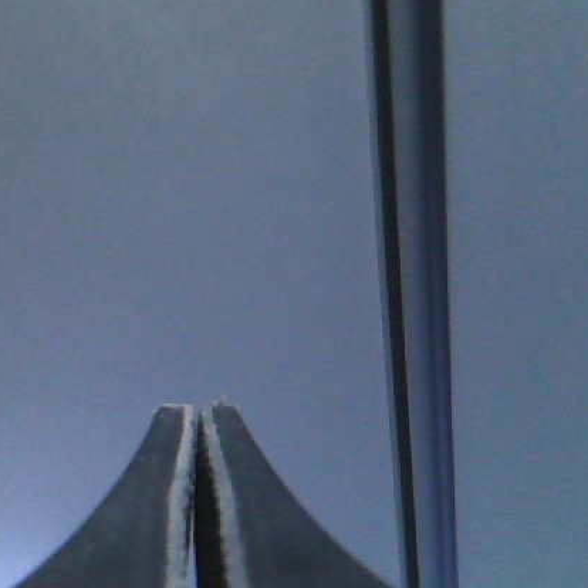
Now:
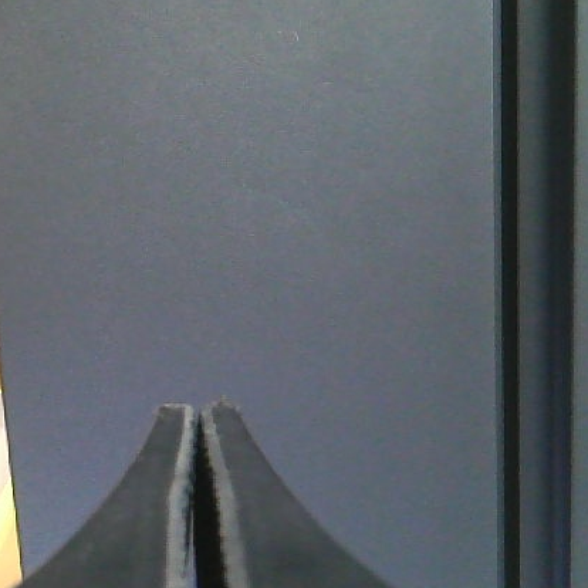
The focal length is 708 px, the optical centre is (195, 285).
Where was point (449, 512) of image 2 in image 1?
[340, 313]
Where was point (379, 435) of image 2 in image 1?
[269, 249]
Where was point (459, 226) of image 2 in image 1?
[331, 21]
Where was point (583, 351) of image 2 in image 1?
[457, 141]
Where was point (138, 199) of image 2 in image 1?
out of view
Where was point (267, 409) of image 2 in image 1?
[156, 238]
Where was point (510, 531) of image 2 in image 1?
[397, 324]
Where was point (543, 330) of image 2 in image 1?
[419, 124]
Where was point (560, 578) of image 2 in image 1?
[444, 359]
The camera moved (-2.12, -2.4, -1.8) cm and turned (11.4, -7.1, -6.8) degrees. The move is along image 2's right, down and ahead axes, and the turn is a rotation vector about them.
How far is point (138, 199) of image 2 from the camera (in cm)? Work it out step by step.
Same point in image 1: out of view, so can't triangulate
Estimated depth ≈ 51.2 cm
